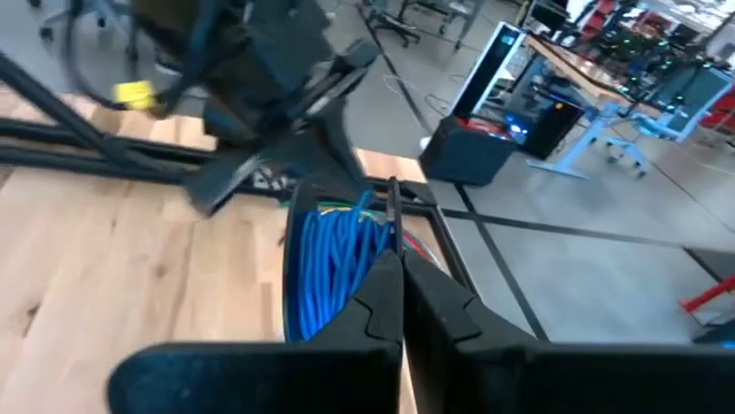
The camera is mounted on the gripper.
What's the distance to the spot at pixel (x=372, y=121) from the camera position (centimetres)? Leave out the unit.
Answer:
272.9
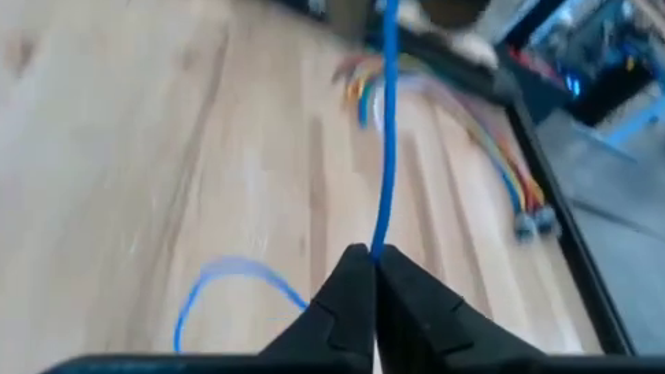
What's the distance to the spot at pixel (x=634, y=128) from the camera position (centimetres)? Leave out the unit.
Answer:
304.5
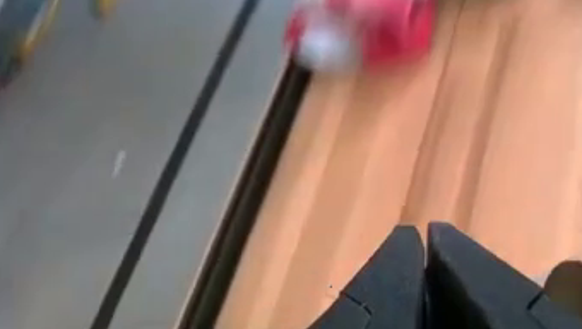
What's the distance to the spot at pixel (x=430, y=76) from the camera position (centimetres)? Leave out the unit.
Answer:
50.2
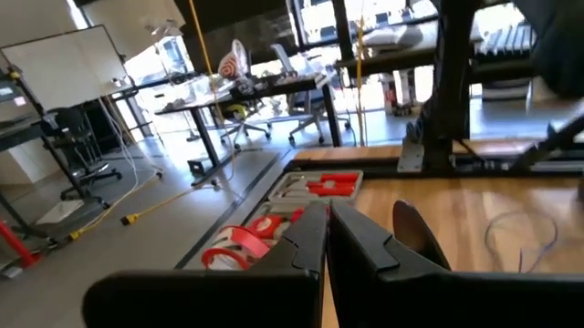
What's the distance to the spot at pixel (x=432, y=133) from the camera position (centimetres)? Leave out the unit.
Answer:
58.5
